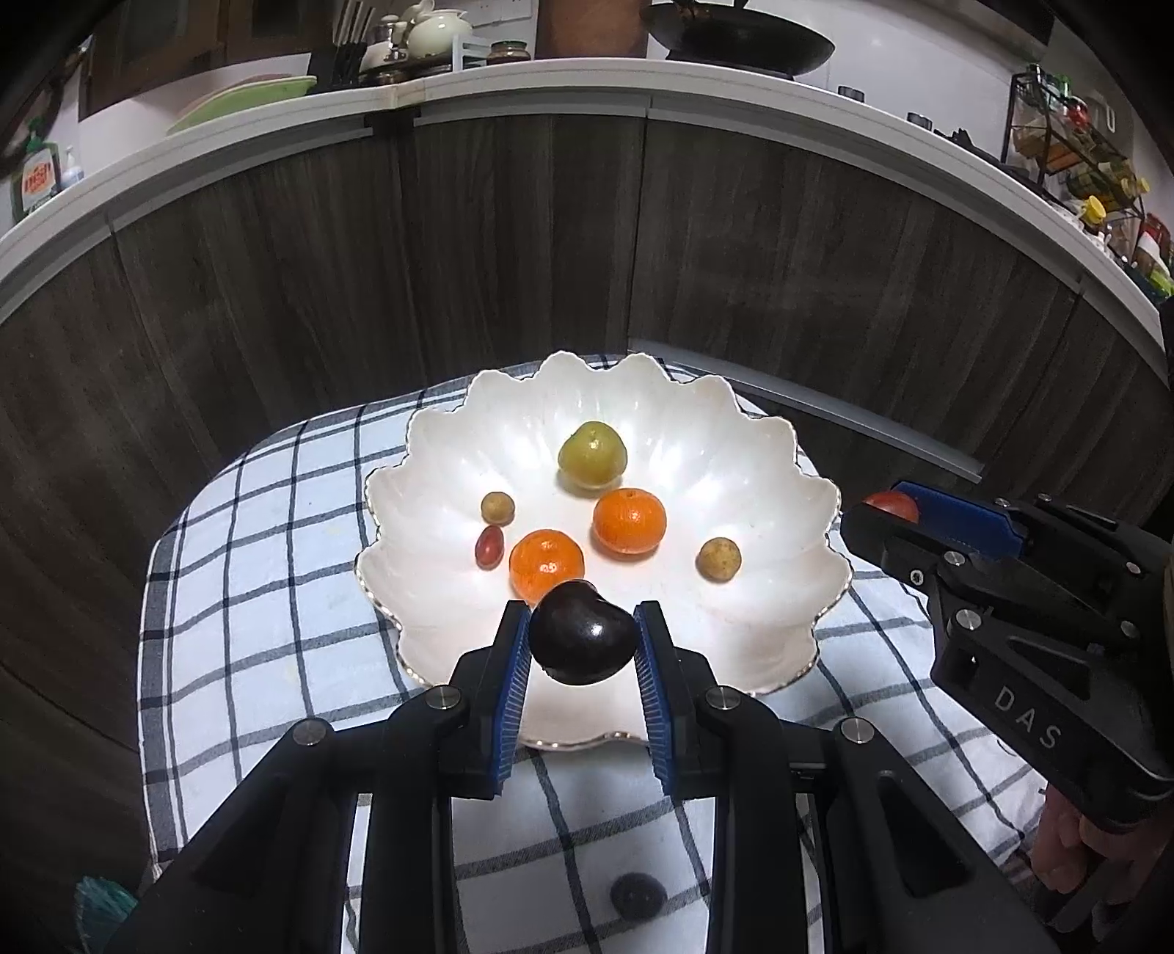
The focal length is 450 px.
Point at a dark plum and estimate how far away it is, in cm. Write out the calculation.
Position in the image: (582, 643)
Edge pixels: (537, 604), (621, 669)
Span in the image = sqrt((621 - 537)^2 + (669 - 604)^2) = 106 px
True span: about 2.7 cm
Distance = focal length * true span / span in the image = 450 * 2.7 / 106 = 11.5 cm
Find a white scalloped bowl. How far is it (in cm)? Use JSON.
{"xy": [771, 470], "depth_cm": 29.5}
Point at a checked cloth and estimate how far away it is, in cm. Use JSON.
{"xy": [243, 587], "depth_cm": 25.7}
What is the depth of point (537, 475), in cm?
33.5
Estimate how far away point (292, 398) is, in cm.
52.4
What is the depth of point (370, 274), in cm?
57.5
